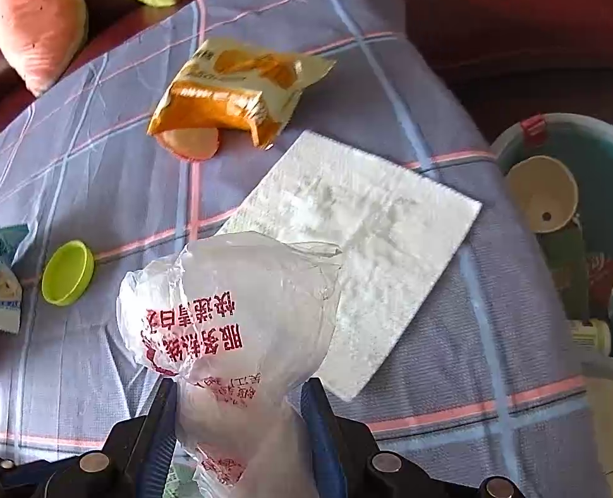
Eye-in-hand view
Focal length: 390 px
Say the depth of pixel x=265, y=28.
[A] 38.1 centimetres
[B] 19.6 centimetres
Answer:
[A]
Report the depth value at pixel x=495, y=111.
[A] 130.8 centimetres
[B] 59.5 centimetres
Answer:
[B]
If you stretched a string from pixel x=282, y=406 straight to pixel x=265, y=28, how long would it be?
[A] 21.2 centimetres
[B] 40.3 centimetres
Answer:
[B]
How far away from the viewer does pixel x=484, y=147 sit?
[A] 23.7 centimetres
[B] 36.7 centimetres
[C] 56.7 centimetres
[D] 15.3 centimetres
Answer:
[A]
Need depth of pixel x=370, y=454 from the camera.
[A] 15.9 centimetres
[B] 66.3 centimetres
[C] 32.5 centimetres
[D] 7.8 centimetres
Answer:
[D]
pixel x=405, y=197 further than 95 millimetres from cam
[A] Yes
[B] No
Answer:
[A]
